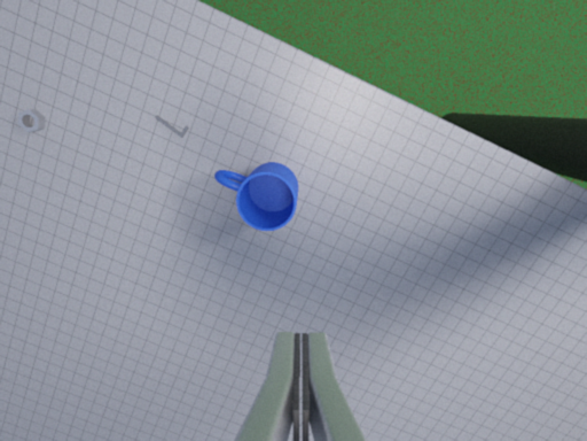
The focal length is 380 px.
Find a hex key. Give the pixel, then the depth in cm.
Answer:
(171, 128), 48.6 cm

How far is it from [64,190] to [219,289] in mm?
255

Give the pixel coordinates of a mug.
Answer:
[264,194]

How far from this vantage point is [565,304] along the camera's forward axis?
54.1 centimetres

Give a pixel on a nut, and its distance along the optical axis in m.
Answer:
(26, 123), 0.489 m

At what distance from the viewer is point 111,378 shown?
610 millimetres

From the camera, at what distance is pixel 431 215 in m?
0.51

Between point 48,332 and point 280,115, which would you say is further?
point 48,332

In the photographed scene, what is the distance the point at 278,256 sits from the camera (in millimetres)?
537

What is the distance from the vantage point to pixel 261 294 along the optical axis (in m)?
0.56

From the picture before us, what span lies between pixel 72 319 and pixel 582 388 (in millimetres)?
792

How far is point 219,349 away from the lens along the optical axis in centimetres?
58.6

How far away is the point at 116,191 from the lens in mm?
518

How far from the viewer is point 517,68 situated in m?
1.05

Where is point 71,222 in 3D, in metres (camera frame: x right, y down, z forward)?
(-0.314, 0.002, 0.534)

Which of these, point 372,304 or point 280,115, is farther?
point 372,304

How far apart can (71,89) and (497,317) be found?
2.170ft

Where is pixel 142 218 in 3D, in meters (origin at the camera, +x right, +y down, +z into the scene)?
(-0.211, -0.002, 0.528)

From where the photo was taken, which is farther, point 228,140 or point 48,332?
point 48,332

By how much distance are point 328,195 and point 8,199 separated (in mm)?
446
